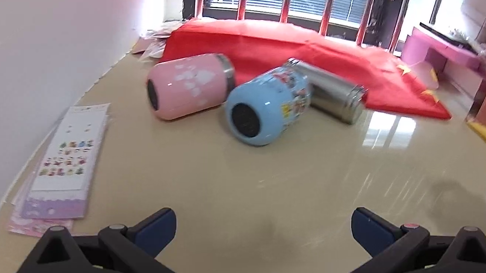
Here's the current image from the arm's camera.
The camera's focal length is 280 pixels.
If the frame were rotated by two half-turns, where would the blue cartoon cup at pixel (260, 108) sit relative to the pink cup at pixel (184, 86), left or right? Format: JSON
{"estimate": "right"}

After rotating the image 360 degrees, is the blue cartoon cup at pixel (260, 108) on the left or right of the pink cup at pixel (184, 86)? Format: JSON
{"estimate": "right"}

